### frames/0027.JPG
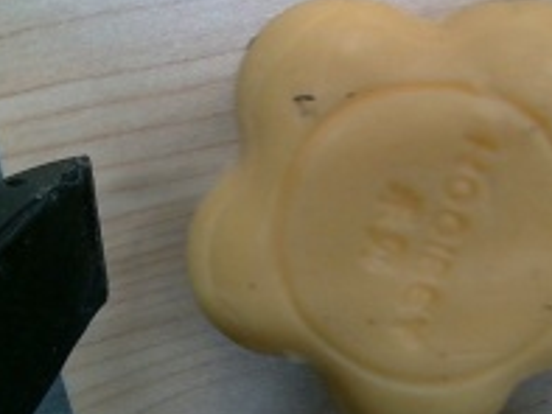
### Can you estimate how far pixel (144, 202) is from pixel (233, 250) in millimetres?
About 41 millimetres, straight-line.

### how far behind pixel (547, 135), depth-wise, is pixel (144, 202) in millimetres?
Around 47 millimetres, I think.

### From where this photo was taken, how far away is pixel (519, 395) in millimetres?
It's roughly 111 millimetres from the lens.

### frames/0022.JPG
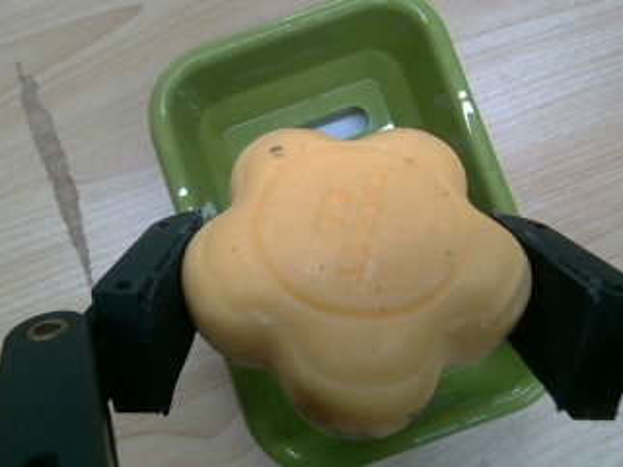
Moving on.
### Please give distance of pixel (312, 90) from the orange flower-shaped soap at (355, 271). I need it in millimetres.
Just about 99 millimetres.

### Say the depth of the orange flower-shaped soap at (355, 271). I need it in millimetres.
About 61 millimetres from the camera.

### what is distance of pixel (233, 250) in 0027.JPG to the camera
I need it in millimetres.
Its depth is about 79 millimetres.

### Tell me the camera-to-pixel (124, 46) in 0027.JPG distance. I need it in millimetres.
Close to 110 millimetres.

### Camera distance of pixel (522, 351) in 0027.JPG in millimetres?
Roughly 75 millimetres from the viewpoint.

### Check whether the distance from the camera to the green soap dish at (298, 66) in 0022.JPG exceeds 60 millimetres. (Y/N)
Y

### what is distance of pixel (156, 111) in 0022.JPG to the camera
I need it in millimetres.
Maybe 116 millimetres.

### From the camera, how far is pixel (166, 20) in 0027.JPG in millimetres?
The camera is 107 millimetres from pixel (166, 20) in 0027.JPG.

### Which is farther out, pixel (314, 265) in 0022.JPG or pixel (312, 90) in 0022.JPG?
Pixel (312, 90) in 0022.JPG, by depth.

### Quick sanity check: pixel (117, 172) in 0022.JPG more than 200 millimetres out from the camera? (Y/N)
N

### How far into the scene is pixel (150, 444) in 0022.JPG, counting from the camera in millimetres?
Pixel (150, 444) in 0022.JPG sits about 149 millimetres away.

